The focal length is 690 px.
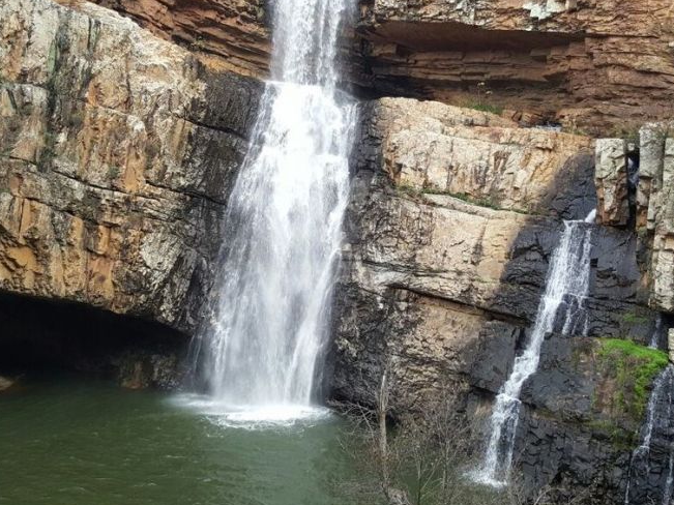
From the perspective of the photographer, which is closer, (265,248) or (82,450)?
(82,450)

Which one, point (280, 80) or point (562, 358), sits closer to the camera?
point (562, 358)

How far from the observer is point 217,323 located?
21968 mm

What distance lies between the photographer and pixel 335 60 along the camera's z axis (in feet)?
85.8

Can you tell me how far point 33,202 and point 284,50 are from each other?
1115 cm

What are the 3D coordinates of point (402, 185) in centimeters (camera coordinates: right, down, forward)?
(193, -198, 2036)

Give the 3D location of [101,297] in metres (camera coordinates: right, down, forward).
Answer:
(-6.75, 1.28, 20.15)

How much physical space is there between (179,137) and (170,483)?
1050 cm

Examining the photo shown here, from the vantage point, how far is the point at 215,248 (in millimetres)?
21934

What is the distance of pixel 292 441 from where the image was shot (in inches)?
682

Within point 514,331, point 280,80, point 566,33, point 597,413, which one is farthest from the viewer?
point 280,80

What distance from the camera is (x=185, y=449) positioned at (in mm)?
16573

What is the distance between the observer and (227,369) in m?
21.7

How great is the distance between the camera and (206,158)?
2162cm

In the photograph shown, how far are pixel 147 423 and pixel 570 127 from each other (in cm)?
1561

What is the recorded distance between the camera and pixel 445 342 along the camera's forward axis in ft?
61.6

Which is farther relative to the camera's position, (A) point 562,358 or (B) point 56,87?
(B) point 56,87

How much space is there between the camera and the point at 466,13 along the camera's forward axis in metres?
22.7

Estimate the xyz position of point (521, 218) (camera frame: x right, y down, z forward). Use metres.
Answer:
(5.15, -0.94, 19.16)

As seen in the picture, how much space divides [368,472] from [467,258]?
6.89 m

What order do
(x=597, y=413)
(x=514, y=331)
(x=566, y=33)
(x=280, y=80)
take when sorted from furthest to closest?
(x=280, y=80), (x=566, y=33), (x=514, y=331), (x=597, y=413)

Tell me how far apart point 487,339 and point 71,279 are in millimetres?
11628

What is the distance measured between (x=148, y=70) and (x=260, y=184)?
486 centimetres
